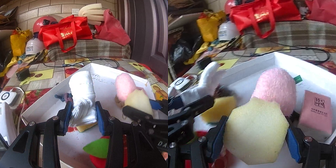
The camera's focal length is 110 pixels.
Prompt: How far off is the yellow sponge near (221, 109) from the pink packet near (315, 113) (mm)? A rough figure will do. Leave out the unit.
Response: 144

Prompt: Would you say the white glove near (205, 81) sits under 100 mm away from the camera?
Response: No.

Prompt: Between the pink plush near (277, 90) and the yellow sponge near (221, 109), which is nearer the lens?
Response: pink plush

Prompt: What is the direct line distance between the white glove near (205, 81) and the pink plush near (277, 90) (mm)? A rough figure will do. Leave out the unit.
Response: 101

